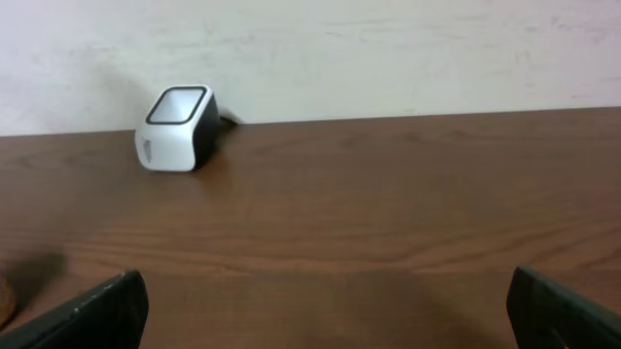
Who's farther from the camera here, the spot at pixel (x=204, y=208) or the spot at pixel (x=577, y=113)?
spot at pixel (x=577, y=113)
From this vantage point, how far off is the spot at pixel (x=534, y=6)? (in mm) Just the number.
492
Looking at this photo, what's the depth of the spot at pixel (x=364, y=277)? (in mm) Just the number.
308
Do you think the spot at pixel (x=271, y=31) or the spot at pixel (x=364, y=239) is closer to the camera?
spot at pixel (x=364, y=239)
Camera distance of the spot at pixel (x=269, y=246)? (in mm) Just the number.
353
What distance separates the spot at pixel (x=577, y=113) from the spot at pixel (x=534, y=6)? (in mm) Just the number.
180
